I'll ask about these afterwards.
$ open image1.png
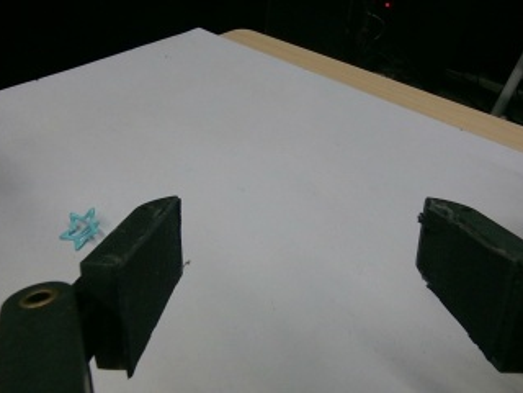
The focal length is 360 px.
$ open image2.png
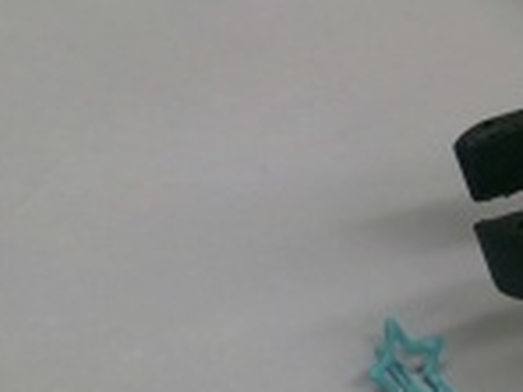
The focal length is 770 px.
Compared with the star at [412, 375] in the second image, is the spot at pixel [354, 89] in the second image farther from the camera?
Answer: Yes
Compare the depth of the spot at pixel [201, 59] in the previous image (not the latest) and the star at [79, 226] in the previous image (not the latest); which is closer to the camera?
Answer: star at [79, 226] in the previous image (not the latest)
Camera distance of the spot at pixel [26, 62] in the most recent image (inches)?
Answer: 12.3
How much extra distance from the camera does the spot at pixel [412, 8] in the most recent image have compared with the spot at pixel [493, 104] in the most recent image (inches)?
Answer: 2.1
